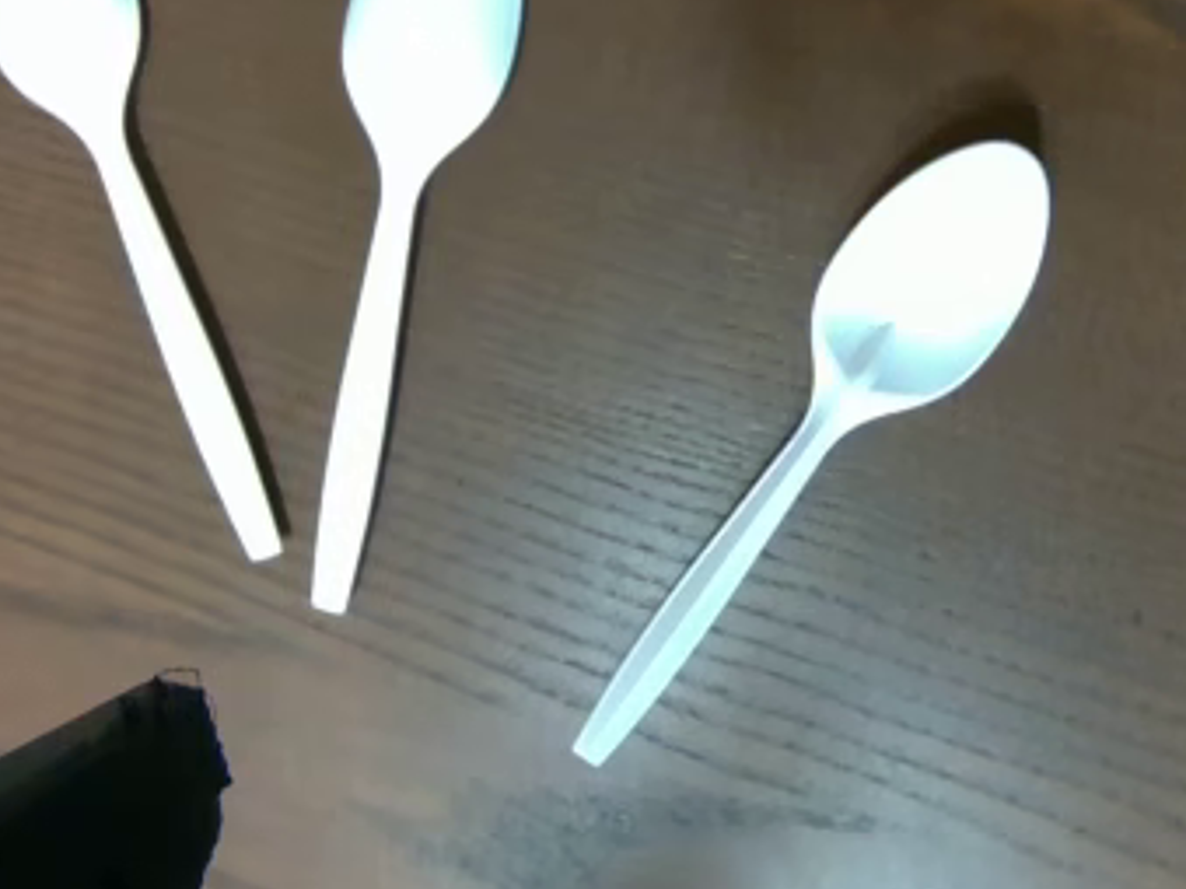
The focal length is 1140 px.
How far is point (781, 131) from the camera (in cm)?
23.9
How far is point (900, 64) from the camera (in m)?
0.23
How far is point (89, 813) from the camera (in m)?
0.08
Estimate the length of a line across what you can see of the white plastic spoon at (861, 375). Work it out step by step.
Physical size ≈ 16.7 cm
Opposite edges: (589, 758), (1022, 151)
Size in pixels = √((1022 − 589)² + (758 − 151)²) = 746 px
